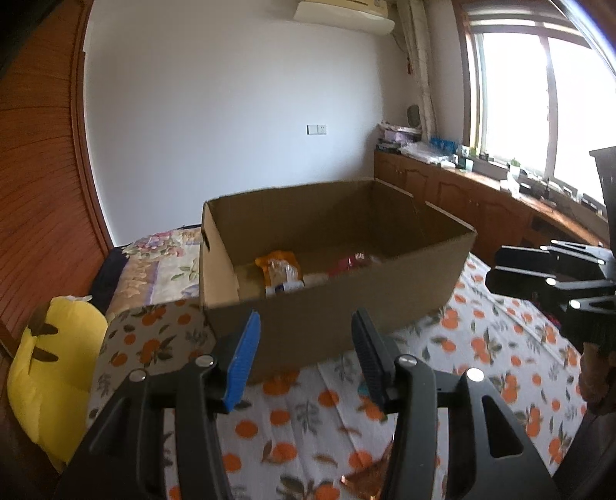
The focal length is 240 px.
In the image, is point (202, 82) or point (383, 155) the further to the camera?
point (383, 155)

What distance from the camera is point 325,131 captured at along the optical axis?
181.6 centimetres

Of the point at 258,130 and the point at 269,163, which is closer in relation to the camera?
the point at 258,130

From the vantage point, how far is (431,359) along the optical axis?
0.228m

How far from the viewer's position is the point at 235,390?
6.9cm

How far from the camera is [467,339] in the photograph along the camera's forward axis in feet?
0.795

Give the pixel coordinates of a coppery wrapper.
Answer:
(365, 476)

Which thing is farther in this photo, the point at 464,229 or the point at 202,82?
the point at 202,82

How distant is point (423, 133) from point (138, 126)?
235.2cm

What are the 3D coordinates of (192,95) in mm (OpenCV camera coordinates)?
(-851, -1190, 1318)

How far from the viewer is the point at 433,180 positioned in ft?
4.829

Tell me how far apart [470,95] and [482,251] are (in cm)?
123.1

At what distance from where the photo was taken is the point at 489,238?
1.126 meters

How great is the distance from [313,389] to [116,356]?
0.858 ft

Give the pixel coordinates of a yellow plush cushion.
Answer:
(50,365)

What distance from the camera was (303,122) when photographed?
1.720 meters

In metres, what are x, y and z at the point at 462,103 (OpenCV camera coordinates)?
(1.248, -1.215, 1.284)

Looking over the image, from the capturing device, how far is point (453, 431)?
4.8 cm

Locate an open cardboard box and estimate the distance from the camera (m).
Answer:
(346, 308), 0.194 m

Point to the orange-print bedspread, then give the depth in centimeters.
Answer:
[308, 422], 17.9 centimeters

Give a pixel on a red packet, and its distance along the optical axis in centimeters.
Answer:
[350,263], 30.5 centimeters

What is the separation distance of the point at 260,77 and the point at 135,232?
1642 millimetres

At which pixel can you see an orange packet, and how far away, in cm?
(277, 261), 36.6 cm
